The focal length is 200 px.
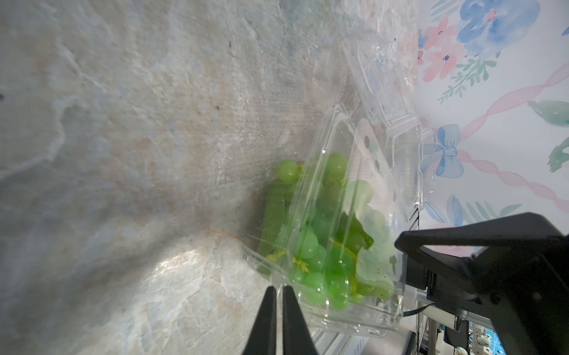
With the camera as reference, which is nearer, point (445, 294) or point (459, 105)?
point (445, 294)

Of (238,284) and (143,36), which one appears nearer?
(143,36)

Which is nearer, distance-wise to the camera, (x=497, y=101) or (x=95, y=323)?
(x=95, y=323)

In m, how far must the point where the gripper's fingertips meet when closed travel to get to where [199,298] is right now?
0.068

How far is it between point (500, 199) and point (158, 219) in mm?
745

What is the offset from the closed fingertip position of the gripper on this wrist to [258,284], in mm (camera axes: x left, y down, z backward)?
(18, 31, -71)

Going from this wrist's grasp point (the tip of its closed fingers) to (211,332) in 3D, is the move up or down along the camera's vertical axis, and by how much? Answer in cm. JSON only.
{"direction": "down", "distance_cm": 4.8}

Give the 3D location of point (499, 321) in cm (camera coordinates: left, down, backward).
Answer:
(-13.2, 7.9, -11.9)

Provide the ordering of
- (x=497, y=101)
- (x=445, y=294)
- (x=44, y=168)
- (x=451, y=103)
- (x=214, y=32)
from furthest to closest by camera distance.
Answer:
1. (x=451, y=103)
2. (x=497, y=101)
3. (x=445, y=294)
4. (x=214, y=32)
5. (x=44, y=168)

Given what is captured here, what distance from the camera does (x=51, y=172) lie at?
0.270ft

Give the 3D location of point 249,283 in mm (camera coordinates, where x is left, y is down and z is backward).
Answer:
(24, 77, -160)

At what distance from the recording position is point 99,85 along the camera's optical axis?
91 mm

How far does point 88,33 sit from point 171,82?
0.114 ft

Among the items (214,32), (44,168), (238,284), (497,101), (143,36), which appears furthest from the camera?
(497,101)

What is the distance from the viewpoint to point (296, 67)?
0.187 metres

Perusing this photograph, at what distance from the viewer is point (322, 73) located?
218mm

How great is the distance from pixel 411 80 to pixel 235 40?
52.0 cm

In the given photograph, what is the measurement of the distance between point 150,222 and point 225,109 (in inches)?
3.15

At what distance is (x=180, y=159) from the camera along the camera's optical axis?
0.386 feet

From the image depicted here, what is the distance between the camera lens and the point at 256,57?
0.502 ft

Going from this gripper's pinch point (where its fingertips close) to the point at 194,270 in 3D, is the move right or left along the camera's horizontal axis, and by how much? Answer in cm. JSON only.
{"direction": "left", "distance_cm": 5.5}

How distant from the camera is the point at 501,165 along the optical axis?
1.633ft

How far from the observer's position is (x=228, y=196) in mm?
142

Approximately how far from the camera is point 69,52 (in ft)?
0.276

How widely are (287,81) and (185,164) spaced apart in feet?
0.377

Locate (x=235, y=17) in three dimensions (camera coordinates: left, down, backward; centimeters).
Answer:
(3.1, -10.7, -13.9)

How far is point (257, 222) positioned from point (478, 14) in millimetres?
730
